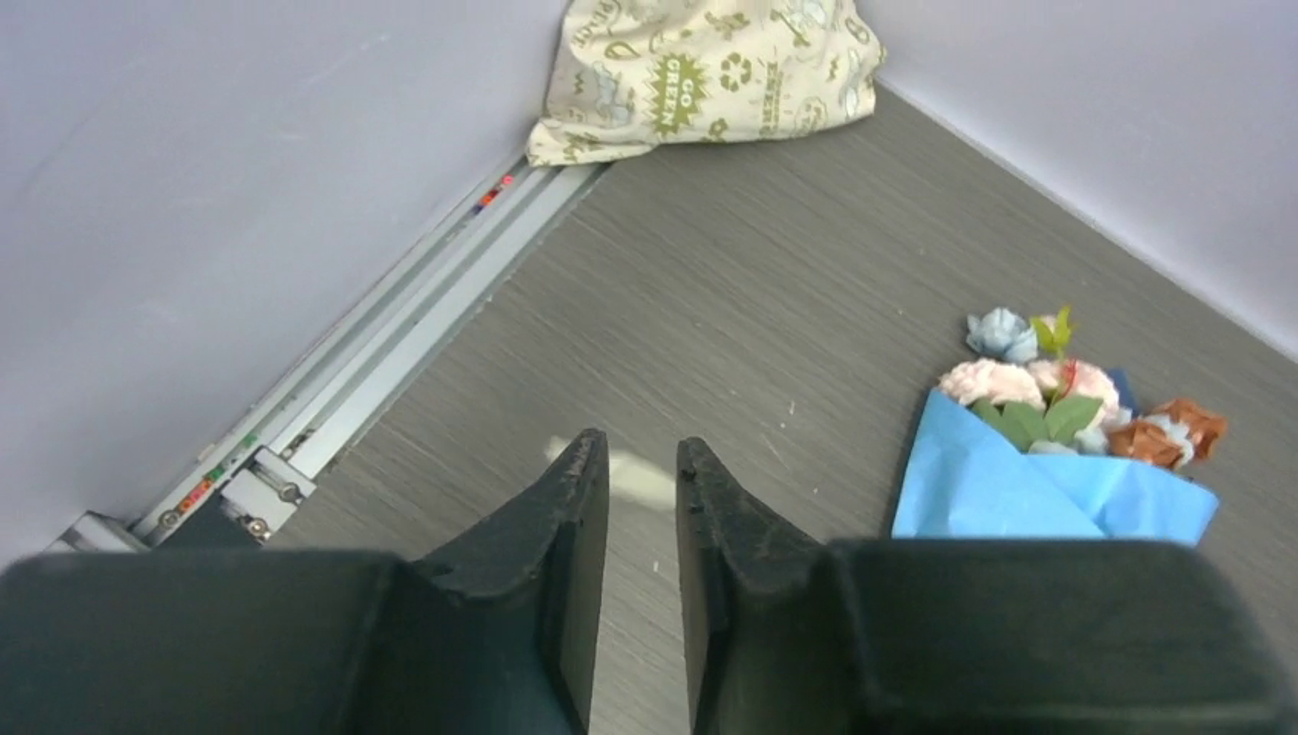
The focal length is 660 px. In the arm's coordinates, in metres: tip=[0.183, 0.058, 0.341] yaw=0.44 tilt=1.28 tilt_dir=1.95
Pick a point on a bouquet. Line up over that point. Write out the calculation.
Bouquet: pixel (1043, 460)
Where the gripper would land: (545, 584)
Offset right in the image ≈ 0.346 m
Offset up in the image ≈ 0.086 m
Image right, in the arm's axes = (cos(yaw), sin(yaw)) = (cos(0.44), sin(0.44)) = (0.905, 0.426)
Image up, in the arm's axes = (-sin(yaw), cos(yaw)) = (-0.426, 0.905)
Move = offset right × image right + offset up × image up = 0.346 × (0.905, 0.426) + 0.086 × (-0.426, 0.905) = (0.276, 0.225) m
Goal = tip + move = (0.183, 0.058) + (0.276, 0.225) = (0.459, 0.283) m
Length of the move = √(0.276² + 0.225²) = 0.356 m
Lined up already (within 0.02 m)? 0.356 ≥ 0.02, so no
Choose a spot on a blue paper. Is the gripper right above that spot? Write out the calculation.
Blue paper: pixel (984, 490)
Where the gripper would land: (545, 584)
Offset right in the image ≈ 0.301 m
Offset up in the image ≈ 0.064 m
Image right, in the arm's axes = (cos(yaw), sin(yaw)) = (cos(0.44), sin(0.44)) = (0.905, 0.426)
Image up, in the arm's axes = (-sin(yaw), cos(yaw)) = (-0.426, 0.905)
Move = offset right × image right + offset up × image up = 0.301 × (0.905, 0.426) + 0.064 × (-0.426, 0.905) = (0.245, 0.186) m
Goal = tip + move = (0.183, 0.058) + (0.245, 0.186) = (0.428, 0.244) m
Length of the move = √(0.245² + 0.186²) = 0.308 m
Lined up (within 0.02 m)? 0.308 ≥ 0.02, so no
